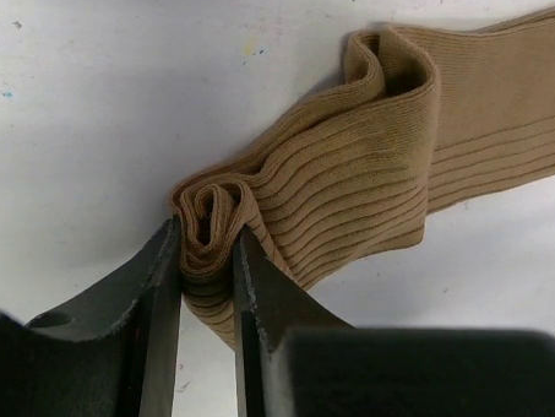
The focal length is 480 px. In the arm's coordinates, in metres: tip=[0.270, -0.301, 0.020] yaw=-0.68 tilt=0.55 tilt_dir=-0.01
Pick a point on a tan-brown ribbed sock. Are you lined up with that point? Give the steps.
Tan-brown ribbed sock: at (379, 166)
Spot straight below the gripper: (195, 212)
Error right in the image ≈ 0.059 m
Error up in the image ≈ 0.013 m
Image right, in the arm's axes = (cos(yaw), sin(yaw)) = (cos(-0.68), sin(-0.68)) = (0.778, -0.629)
Image up, in the arm's axes = (-sin(yaw), cos(yaw)) = (0.629, 0.778)
Move = error right × image right + error up × image up = 0.059 × (0.778, -0.629) + 0.013 × (0.629, 0.778) = (0.054, -0.027) m
Goal = tip + move = (0.270, -0.301) + (0.054, -0.027) = (0.324, -0.328) m
Length of the move = √(0.054² + (-0.027)²) = 0.060 m
Lined up (within 0.02 m)? 0.060 ≥ 0.02, so no
